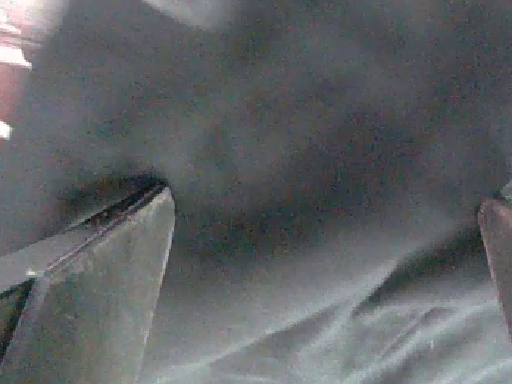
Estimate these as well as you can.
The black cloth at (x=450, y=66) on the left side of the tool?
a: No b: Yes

a

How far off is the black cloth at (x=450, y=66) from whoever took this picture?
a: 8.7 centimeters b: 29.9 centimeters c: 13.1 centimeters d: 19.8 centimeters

c

